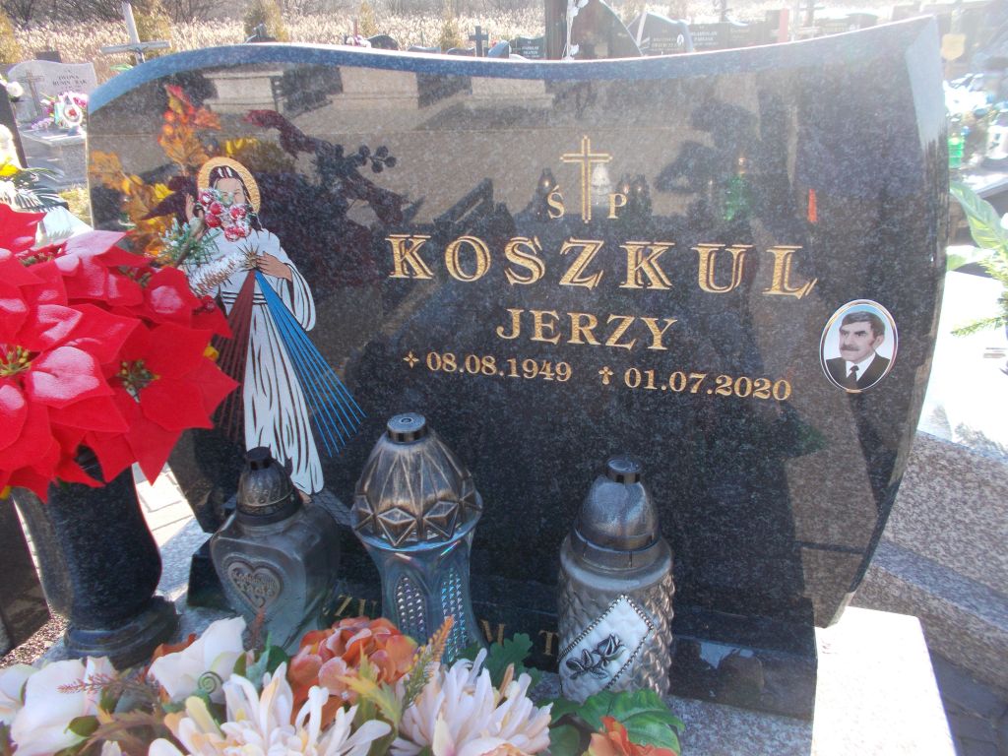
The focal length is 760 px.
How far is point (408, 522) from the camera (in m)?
0.681
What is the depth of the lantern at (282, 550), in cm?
81.8
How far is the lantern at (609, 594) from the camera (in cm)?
70.1
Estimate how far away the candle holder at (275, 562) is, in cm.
81.8
